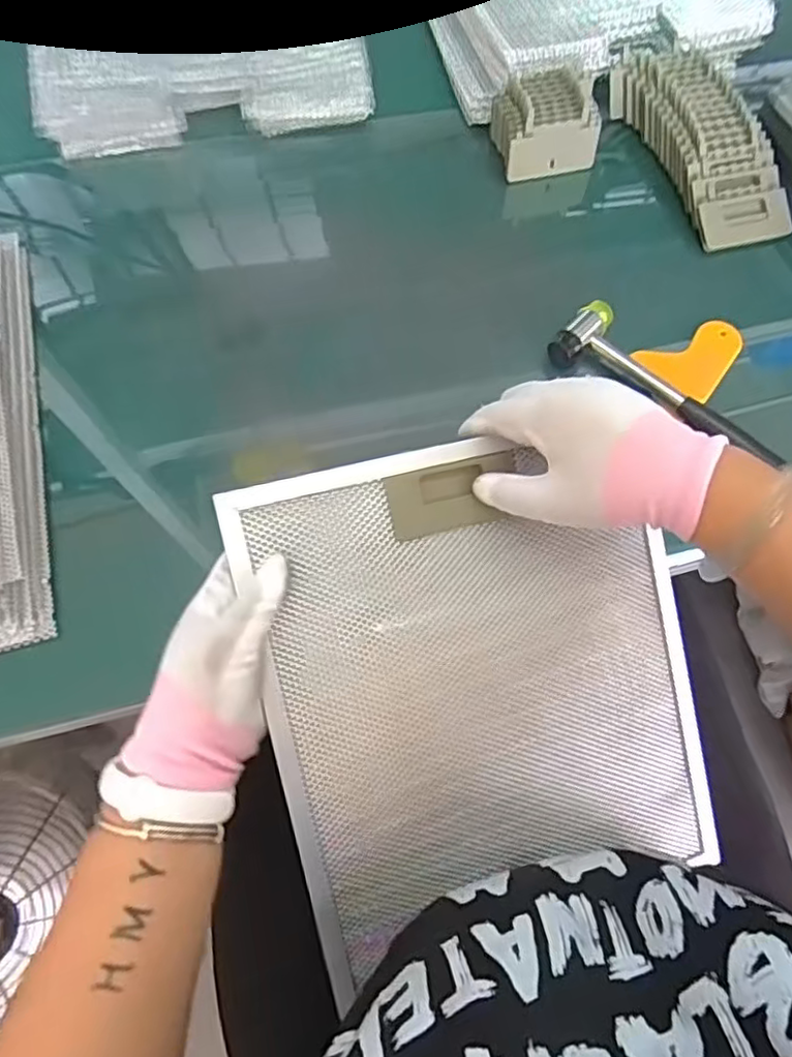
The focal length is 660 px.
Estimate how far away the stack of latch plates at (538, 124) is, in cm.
60.7
